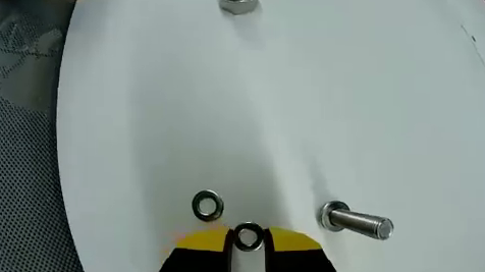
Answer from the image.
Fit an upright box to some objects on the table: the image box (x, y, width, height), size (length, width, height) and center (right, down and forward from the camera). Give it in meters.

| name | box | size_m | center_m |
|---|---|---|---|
| silver metal bolt | [319, 202, 74, 38] | [0.017, 0.014, 0.061] | [0.055, 0.045, 0.096] |

